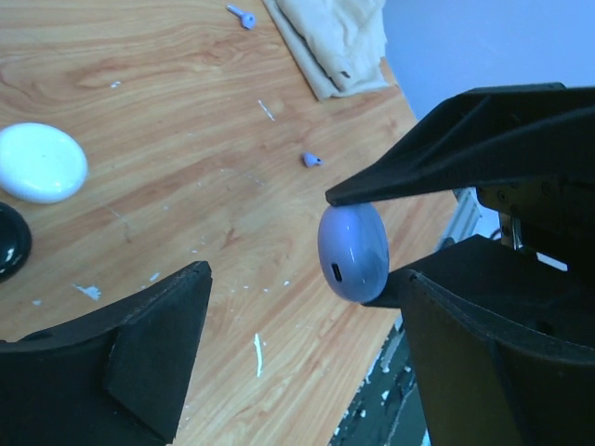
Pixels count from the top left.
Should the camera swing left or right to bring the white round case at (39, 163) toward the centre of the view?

left

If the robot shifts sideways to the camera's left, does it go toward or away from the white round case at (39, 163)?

toward

